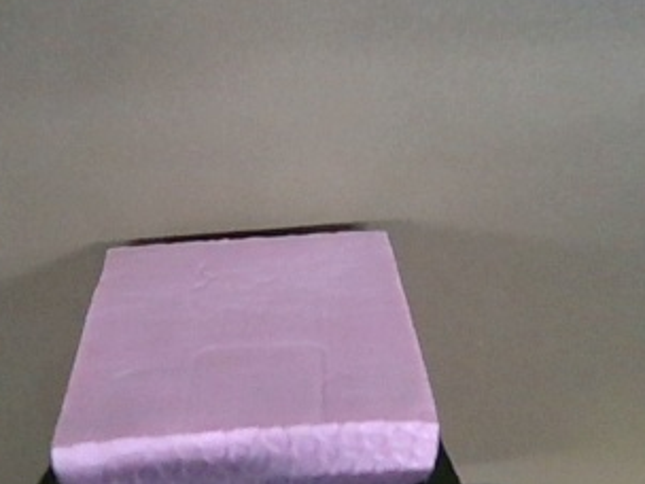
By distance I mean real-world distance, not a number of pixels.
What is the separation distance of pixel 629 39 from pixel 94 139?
0.12 metres

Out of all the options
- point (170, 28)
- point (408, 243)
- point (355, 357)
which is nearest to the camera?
point (355, 357)

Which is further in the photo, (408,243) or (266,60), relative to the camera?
(408,243)

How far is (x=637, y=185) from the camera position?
192mm

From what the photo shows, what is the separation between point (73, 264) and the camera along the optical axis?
18.4 centimetres

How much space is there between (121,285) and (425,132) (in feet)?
0.23

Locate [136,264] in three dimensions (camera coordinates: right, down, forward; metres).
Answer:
(-0.037, 0.004, 0.166)

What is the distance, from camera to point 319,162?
0.18m

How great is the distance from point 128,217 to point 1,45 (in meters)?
0.04

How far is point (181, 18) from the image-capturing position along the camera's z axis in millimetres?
160

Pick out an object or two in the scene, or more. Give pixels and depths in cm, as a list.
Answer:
- pink block (247, 393): 12.8 cm

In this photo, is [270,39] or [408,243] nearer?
[270,39]

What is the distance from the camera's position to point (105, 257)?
0.18 m

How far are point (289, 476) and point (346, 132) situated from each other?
7.8 centimetres

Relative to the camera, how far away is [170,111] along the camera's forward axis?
0.556 feet

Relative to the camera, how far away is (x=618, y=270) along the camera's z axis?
0.664ft

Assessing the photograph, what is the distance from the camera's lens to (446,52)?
0.17 m

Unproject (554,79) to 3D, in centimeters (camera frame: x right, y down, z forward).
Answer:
(5.1, -3.5, 17.6)
